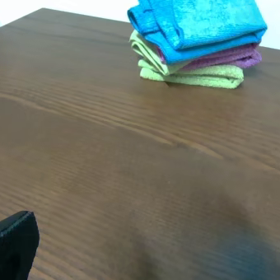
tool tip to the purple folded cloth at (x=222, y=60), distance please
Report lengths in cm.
about 35.2 cm
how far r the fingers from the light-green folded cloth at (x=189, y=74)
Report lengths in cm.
about 34.9 cm
